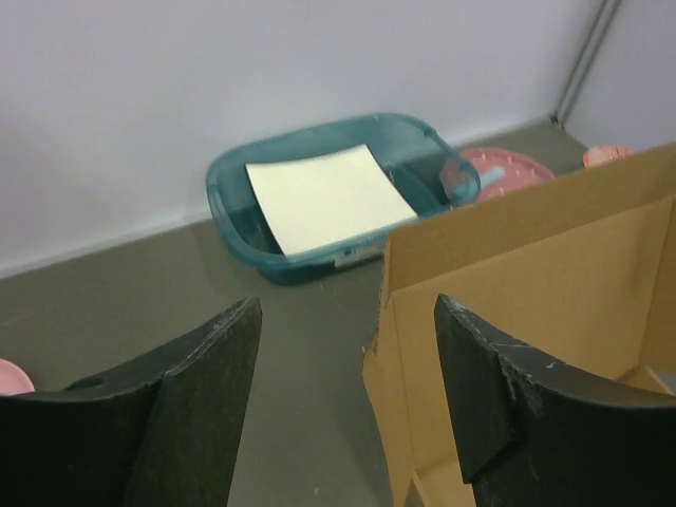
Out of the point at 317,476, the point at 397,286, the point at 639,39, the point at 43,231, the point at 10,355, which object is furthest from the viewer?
the point at 639,39

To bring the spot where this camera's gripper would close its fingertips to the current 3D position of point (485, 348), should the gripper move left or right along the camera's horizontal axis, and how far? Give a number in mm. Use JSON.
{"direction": "right", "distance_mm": 32}

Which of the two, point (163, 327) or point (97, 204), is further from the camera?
point (97, 204)

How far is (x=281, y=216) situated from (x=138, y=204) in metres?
0.22

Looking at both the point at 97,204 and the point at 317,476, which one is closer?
the point at 317,476

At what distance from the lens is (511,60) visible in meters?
0.73

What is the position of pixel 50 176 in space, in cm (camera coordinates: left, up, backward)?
(38.1, 10.0, -53.0)

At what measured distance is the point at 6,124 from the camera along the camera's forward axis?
47.1 cm

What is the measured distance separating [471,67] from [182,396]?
0.76 metres

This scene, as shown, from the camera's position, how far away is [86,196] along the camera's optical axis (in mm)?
569

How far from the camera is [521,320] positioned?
32.8 cm

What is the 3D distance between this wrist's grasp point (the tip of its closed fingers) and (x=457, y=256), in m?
0.15

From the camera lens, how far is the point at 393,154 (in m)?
0.71

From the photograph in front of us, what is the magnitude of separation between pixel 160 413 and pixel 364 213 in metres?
0.54

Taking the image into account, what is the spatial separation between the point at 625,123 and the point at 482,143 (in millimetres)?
262

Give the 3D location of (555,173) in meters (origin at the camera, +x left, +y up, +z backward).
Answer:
(-0.375, 0.143, -0.726)

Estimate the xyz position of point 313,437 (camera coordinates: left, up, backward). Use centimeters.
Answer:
(3.1, -19.1, -42.7)

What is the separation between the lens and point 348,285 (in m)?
0.56

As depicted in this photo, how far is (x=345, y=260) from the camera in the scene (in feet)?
1.77

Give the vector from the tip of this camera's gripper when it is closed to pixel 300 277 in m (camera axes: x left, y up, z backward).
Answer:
(0.058, -0.011, -0.396)

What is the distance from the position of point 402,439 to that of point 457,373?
0.23 m

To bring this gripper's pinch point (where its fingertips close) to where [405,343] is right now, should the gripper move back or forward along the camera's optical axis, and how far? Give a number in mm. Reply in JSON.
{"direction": "forward", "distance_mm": 144}

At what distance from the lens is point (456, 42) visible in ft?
2.16

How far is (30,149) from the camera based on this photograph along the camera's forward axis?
499mm

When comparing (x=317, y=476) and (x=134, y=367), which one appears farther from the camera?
(x=317, y=476)

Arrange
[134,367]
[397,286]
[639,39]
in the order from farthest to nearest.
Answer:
[639,39]
[397,286]
[134,367]

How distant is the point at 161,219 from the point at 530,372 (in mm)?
647
